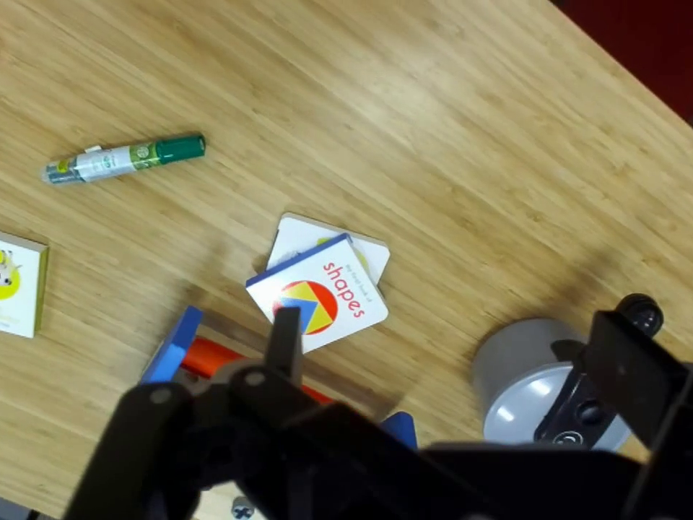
farther from camera (the surface at [69, 180] vs the surface at [474, 406]): the surface at [474, 406]
the surface at [619, 136] range from camera: 44 cm
the surface at [594, 61] distance from viewpoint: 41 cm
the surface at [593, 142] depth: 44 cm
camera range to the surface at [443, 210]: 47 cm
